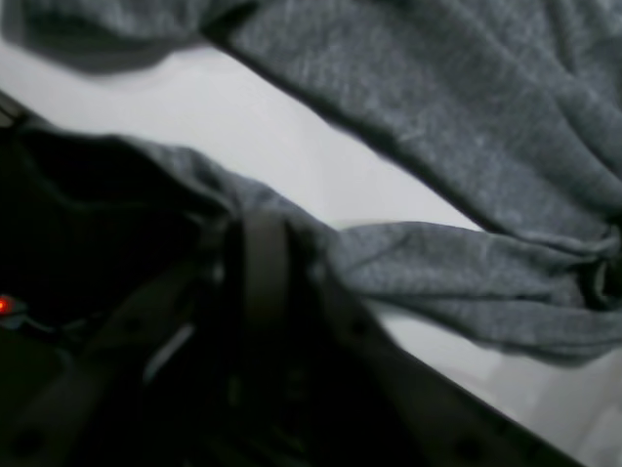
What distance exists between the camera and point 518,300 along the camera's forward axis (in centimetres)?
33.9

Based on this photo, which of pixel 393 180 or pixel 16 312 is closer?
pixel 393 180

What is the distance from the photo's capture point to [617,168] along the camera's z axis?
0.39 meters

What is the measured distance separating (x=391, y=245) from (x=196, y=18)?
0.14 m

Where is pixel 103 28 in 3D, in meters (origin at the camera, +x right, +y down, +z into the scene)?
(-0.072, -0.071, 0.183)

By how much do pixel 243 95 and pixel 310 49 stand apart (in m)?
0.04

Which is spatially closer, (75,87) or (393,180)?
(75,87)

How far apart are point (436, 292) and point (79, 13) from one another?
0.707ft

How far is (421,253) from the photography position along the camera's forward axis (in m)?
0.29

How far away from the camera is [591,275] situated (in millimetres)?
374

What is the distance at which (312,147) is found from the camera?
0.25 metres

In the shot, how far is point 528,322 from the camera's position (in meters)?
0.34

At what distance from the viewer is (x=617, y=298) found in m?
0.39

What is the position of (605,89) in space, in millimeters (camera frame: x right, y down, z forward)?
(192, -93, 383)

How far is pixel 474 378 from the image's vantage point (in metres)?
0.33

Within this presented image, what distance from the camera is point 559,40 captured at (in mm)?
351

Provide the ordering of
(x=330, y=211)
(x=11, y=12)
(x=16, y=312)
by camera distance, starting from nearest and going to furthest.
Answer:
1. (x=11, y=12)
2. (x=330, y=211)
3. (x=16, y=312)

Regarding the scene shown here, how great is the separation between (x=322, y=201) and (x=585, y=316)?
224mm

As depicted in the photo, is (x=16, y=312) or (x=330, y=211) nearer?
(x=330, y=211)

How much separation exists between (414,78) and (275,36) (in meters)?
0.09

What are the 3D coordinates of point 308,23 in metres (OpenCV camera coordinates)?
(-0.002, -0.091, 0.241)

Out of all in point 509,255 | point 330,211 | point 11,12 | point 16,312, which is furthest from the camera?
point 16,312

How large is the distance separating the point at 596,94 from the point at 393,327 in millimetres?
204
